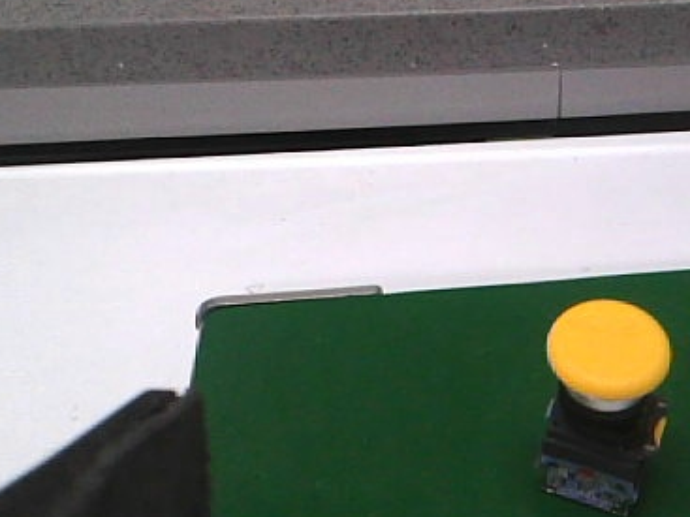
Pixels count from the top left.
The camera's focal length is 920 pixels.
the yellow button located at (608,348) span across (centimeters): 3.8
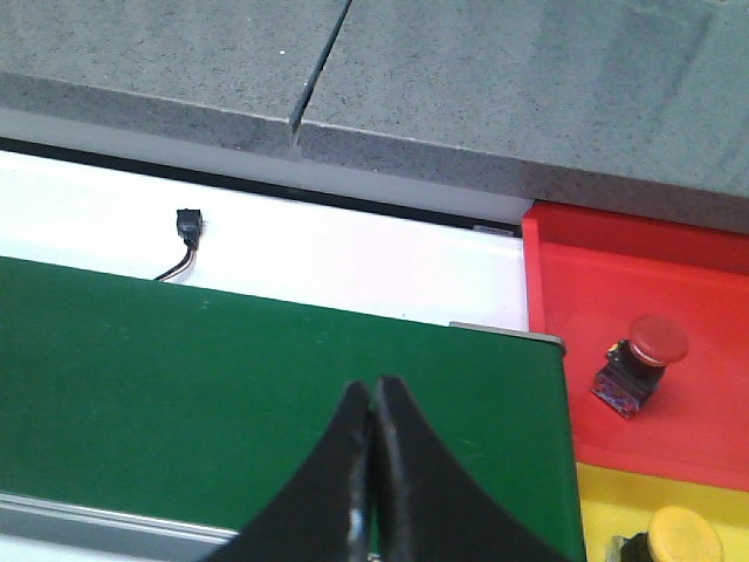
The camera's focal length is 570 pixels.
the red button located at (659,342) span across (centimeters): 3.7
